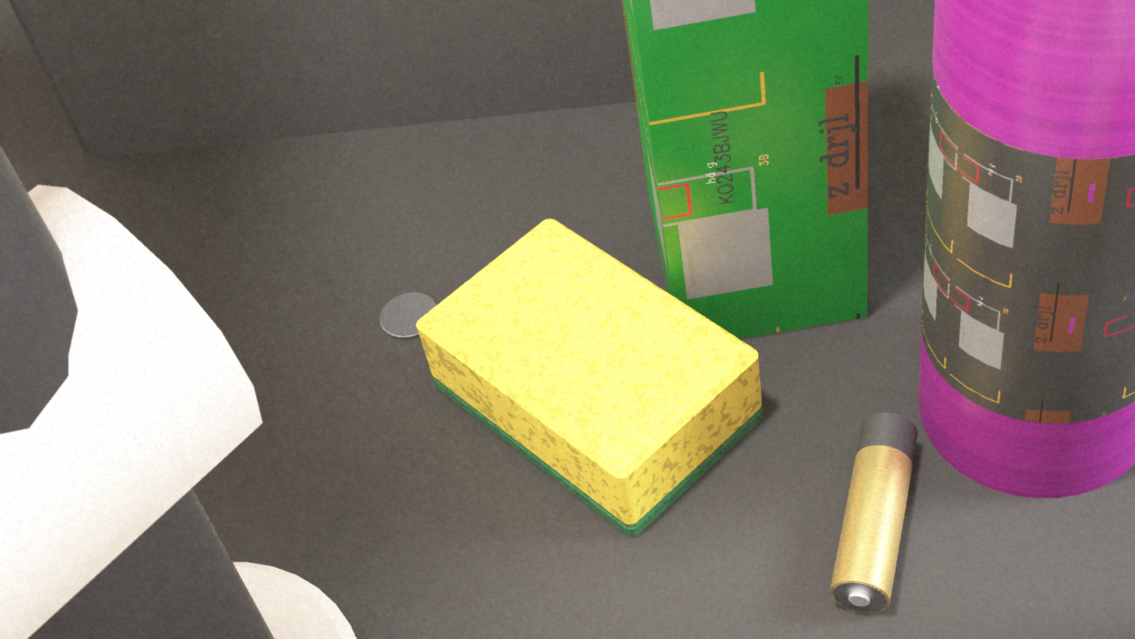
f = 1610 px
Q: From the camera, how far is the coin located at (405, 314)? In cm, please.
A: 60.4 cm
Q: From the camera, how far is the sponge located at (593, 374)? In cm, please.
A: 52.9 cm
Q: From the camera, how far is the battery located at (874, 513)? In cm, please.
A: 50.0 cm
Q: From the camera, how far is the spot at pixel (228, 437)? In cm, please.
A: 37.4 cm
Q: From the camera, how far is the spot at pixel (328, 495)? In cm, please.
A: 55.6 cm
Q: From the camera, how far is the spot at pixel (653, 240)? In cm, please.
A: 61.4 cm
